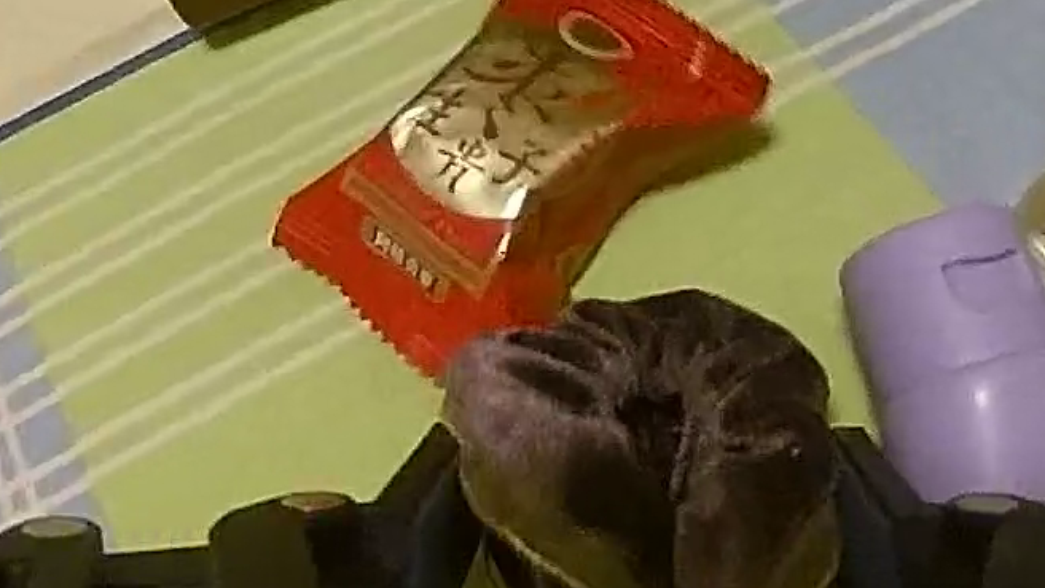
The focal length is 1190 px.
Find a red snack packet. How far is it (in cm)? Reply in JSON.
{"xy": [465, 223], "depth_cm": 17.3}
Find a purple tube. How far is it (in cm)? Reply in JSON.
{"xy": [978, 397], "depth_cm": 15.3}
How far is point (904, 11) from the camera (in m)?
0.218
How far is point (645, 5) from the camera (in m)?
0.191
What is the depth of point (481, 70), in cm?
18.2
